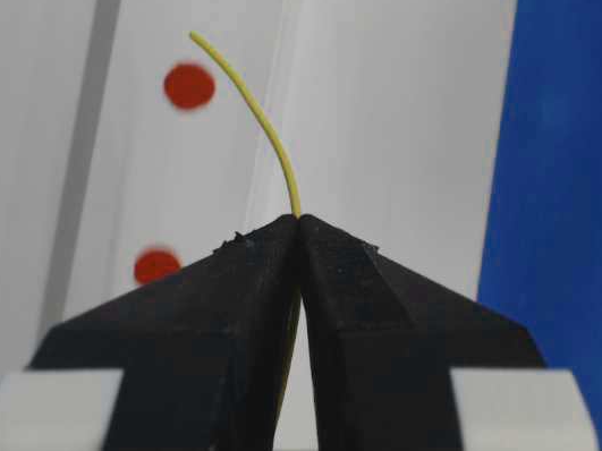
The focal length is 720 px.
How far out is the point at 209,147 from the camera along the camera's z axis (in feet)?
0.79

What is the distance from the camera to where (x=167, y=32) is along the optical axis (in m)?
0.24

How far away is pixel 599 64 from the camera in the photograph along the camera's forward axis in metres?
0.27

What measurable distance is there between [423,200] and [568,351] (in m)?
0.08

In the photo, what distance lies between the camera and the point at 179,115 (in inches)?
9.40

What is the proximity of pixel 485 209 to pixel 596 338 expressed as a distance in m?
0.06

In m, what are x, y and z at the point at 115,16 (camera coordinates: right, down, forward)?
(-0.066, -0.074, 0.252)

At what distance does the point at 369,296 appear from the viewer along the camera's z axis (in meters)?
0.09

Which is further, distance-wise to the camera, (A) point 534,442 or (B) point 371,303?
(B) point 371,303

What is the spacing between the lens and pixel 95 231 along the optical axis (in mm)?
238

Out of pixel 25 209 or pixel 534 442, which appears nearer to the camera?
pixel 534 442

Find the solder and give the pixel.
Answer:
(257, 115)

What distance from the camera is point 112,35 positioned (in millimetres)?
251

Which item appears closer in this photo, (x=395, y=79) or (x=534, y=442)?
(x=534, y=442)

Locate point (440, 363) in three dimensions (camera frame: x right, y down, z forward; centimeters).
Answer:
(1.4, 1.4, 7.2)

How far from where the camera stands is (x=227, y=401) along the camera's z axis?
7.1 cm

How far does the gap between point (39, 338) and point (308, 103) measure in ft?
0.42
